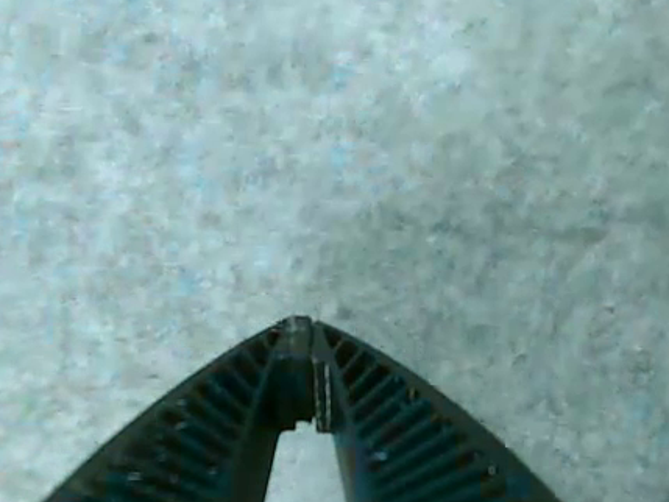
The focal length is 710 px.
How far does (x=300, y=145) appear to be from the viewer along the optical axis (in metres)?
0.148

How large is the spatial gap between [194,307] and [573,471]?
85 millimetres

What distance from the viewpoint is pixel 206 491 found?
0.293 feet

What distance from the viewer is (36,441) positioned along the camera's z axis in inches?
5.79

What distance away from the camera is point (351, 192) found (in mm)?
148

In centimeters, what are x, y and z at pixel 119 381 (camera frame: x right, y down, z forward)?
(-4.4, 2.7, 14.7)

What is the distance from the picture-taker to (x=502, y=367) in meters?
0.149

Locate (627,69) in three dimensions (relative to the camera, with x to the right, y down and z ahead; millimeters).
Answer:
(62, -39, 149)

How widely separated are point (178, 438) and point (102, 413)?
5.9 cm

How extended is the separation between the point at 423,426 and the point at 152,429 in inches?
1.46

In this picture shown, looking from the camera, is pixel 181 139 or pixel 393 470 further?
pixel 181 139

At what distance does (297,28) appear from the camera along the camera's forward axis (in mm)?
148

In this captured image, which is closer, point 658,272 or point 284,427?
point 284,427

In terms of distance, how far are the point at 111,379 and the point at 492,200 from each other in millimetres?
87

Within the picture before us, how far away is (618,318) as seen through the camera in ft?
0.490

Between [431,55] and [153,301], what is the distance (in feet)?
0.255

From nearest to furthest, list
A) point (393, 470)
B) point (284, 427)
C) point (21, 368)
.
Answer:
point (393, 470)
point (284, 427)
point (21, 368)

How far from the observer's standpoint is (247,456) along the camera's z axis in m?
0.099

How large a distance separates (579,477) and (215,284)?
8.5 centimetres

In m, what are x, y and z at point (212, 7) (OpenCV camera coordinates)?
(-0.026, -0.051, 0.148)

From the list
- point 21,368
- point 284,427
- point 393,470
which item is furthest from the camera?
point 21,368

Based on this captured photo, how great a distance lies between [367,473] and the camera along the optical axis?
9.2 centimetres
